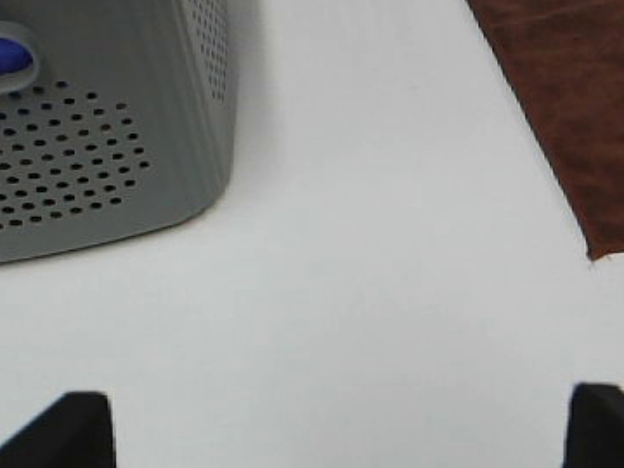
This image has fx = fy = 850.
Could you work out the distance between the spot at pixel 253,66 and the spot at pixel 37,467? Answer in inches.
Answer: The spot at pixel 253,66 and the spot at pixel 37,467 are 19.4 inches apart.
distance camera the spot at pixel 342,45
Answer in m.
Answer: The range from the camera to the spot at pixel 342,45 is 0.571 meters.
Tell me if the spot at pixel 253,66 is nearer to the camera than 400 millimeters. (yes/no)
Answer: no
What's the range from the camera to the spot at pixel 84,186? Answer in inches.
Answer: The range from the camera to the spot at pixel 84,186 is 17.4 inches.
